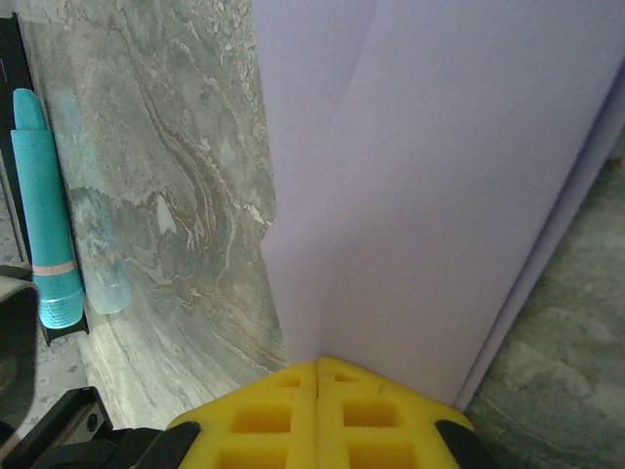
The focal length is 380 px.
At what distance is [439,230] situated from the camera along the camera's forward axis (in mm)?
64

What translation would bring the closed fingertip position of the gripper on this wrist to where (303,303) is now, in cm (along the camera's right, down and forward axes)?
(-0.4, -1.8, 0.5)

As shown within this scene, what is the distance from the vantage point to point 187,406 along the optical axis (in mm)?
202

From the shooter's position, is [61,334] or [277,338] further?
[61,334]

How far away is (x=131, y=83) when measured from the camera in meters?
0.167

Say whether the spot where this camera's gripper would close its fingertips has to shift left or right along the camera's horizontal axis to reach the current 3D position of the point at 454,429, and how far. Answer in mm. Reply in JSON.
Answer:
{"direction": "right", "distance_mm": 21}

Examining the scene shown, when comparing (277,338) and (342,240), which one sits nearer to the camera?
(342,240)

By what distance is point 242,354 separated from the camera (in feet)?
0.443

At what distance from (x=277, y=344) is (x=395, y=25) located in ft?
0.289

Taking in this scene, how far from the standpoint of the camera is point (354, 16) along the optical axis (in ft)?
0.225

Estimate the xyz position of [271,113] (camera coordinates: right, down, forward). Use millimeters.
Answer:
(-10, -30, 93)

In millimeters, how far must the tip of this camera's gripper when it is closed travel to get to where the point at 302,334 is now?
13

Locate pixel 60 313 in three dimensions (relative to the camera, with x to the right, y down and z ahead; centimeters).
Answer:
(-26.4, 8.1, 39.2)

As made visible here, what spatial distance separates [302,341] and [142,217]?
0.131 meters

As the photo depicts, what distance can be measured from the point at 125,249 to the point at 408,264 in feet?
0.702

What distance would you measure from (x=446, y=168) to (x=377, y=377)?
0.045 metres

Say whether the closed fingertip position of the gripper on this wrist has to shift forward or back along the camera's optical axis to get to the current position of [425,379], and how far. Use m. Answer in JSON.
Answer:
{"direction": "back", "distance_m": 0.021}

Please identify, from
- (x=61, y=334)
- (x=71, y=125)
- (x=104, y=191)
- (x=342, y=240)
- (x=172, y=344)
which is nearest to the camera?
(x=342, y=240)

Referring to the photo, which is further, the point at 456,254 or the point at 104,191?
the point at 104,191

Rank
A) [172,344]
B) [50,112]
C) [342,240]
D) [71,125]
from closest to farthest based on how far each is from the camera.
[342,240], [172,344], [71,125], [50,112]

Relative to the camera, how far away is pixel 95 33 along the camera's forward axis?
194 millimetres

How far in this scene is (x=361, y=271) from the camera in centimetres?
7.9

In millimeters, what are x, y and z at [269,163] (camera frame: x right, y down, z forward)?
(-12, -18, 98)

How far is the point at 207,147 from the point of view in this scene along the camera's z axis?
123 millimetres

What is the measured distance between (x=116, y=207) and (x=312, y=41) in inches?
7.74

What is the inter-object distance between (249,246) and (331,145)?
1.88 inches

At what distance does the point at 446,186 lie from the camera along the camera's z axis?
0.061 m
